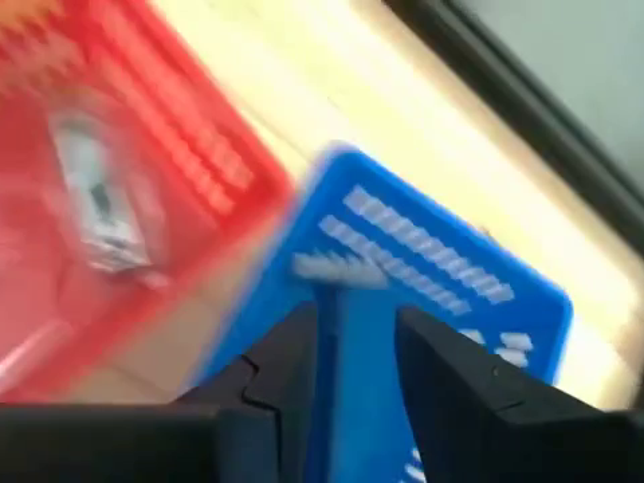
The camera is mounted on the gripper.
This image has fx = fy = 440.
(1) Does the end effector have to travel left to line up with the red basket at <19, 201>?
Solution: Yes.
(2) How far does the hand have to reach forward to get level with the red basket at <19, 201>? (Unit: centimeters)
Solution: 5.9 centimeters.
